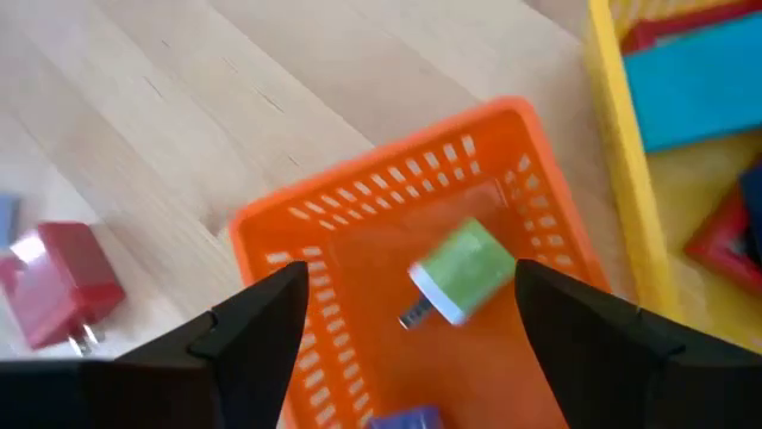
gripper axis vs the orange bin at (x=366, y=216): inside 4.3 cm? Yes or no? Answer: Yes
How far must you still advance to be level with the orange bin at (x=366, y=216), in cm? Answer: 7.4 cm
